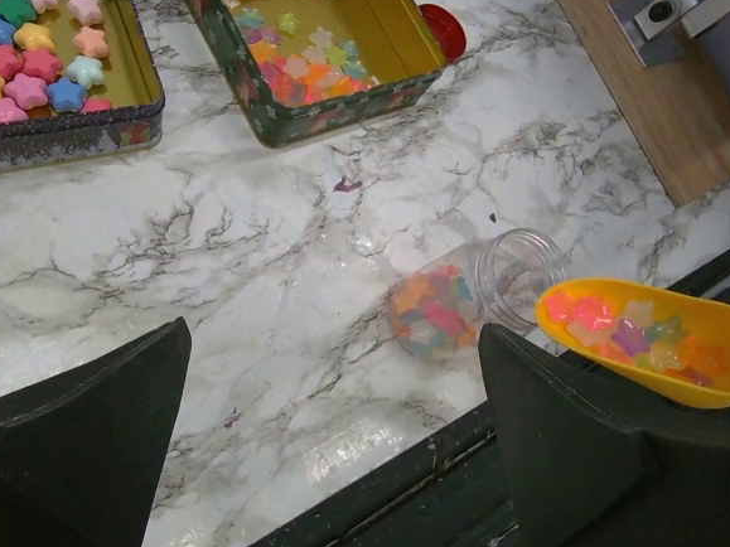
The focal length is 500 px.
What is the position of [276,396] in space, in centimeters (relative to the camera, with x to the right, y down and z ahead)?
(-6.1, 8.5, 34.1)

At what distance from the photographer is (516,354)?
0.118 m

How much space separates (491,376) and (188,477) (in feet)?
0.795

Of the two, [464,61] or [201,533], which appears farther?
[464,61]

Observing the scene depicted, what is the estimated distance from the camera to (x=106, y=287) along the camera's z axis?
0.316 metres

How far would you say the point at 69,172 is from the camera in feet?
1.069

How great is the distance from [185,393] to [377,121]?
27.9 cm

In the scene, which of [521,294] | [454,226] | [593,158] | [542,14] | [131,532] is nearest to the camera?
[131,532]

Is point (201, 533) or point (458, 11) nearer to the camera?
point (201, 533)

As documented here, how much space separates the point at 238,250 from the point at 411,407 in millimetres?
176

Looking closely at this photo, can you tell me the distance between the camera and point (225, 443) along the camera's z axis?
319 millimetres

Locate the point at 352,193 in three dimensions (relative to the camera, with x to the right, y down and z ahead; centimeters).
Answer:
(-1.1, -6.6, 41.1)

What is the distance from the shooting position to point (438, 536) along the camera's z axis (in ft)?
1.184

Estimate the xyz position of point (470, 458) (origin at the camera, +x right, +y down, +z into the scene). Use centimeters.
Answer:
(8.4, 14.6, 39.1)

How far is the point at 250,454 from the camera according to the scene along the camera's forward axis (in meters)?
0.324

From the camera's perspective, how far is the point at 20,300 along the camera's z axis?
0.966ft

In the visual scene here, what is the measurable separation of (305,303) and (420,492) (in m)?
0.164

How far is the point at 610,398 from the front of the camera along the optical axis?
0.089m

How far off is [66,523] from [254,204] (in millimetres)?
305

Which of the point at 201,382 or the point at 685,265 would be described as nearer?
the point at 201,382

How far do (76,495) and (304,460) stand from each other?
0.867ft

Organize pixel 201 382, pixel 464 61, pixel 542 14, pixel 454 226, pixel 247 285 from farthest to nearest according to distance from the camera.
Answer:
pixel 542 14 > pixel 464 61 > pixel 454 226 > pixel 247 285 > pixel 201 382

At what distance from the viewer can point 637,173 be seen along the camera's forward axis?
0.574 meters
